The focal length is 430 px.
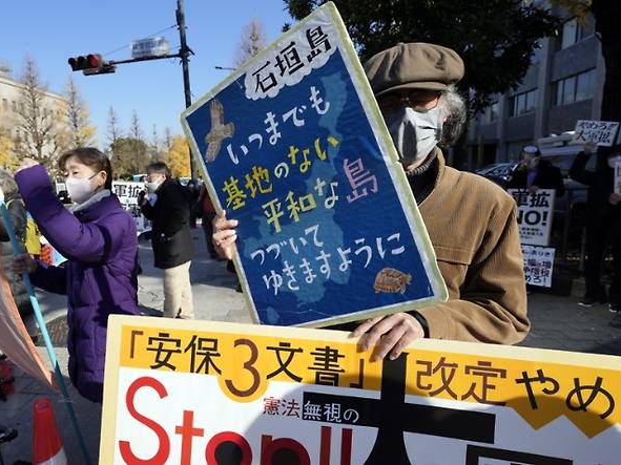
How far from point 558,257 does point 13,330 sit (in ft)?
26.8

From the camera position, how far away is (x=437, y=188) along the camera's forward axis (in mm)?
1484

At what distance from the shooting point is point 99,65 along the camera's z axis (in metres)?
10.9

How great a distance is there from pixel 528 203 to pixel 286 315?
588 cm

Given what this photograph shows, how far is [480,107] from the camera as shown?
10.5m

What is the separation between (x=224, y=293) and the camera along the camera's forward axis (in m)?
6.67

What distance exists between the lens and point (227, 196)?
146cm

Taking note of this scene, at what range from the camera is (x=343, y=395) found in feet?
4.25

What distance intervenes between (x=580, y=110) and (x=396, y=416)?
91.3 feet

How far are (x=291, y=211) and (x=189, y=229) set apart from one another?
4.12m

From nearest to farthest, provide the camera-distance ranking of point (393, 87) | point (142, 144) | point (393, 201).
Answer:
1. point (393, 201)
2. point (393, 87)
3. point (142, 144)

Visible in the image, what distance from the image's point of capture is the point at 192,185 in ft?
32.5

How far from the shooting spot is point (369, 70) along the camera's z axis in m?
1.40

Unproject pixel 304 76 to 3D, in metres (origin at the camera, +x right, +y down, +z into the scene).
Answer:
(-0.02, -0.45, 1.23)

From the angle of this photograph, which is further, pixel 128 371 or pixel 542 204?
pixel 542 204

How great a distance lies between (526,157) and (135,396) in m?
6.56

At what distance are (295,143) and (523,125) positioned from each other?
3363cm

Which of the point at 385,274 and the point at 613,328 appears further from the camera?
the point at 613,328

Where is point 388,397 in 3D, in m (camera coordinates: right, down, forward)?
(0.23, 0.49, 1.27)

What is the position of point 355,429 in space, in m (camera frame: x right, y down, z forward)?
(0.13, 0.59, 1.29)

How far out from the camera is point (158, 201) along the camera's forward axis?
16.6 feet

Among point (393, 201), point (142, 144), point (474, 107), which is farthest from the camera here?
point (142, 144)

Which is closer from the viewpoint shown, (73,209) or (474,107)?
(73,209)
